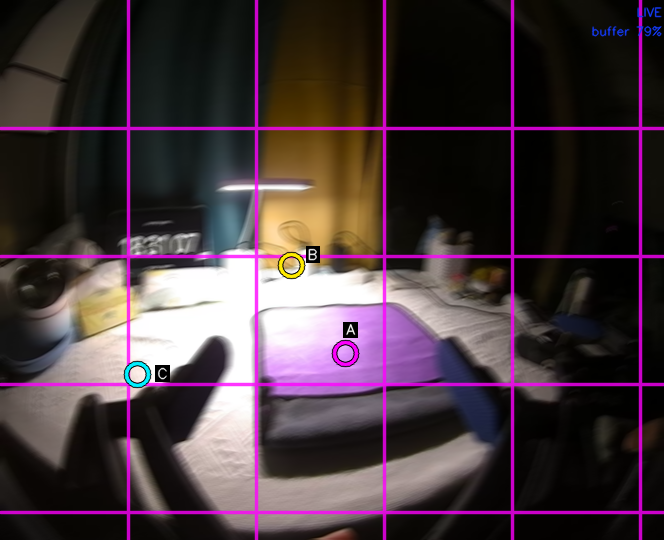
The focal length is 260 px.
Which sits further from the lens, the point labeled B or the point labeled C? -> The point labeled B.
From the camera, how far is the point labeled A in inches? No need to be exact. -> Around 14 inches.
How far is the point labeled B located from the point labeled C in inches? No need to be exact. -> Around 17 inches.
